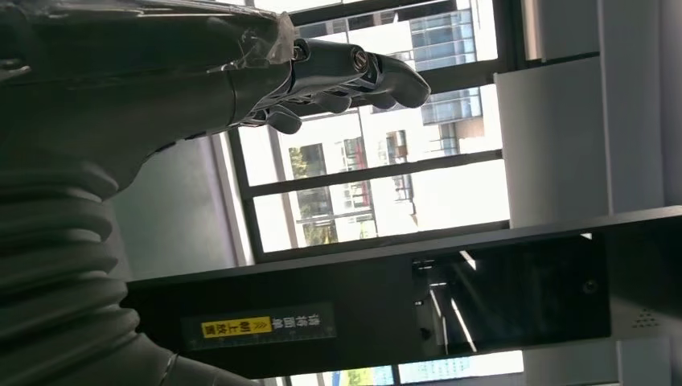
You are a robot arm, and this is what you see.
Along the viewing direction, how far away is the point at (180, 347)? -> 40.4 cm
